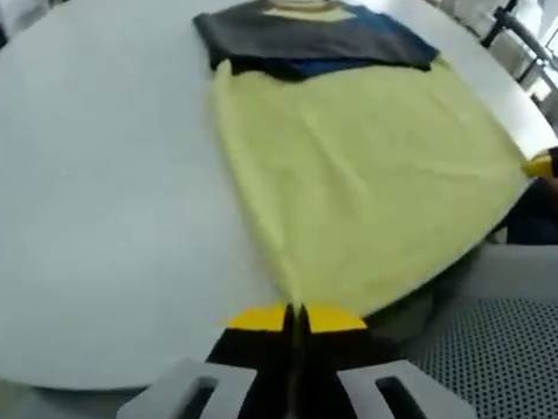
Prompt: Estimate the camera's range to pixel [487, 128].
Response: approx. 8.8 inches

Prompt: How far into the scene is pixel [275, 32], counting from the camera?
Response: approx. 9.4 inches

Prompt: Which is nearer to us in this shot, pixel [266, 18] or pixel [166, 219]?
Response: pixel [166, 219]

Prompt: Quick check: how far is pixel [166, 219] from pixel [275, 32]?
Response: approx. 9.5 inches

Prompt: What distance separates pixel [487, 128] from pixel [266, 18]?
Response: approx. 12.8 inches

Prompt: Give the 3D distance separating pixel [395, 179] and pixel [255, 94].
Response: approx. 5.3 inches

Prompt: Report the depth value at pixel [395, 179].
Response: approx. 6.7 inches

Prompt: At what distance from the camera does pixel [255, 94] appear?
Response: approx. 7.8 inches

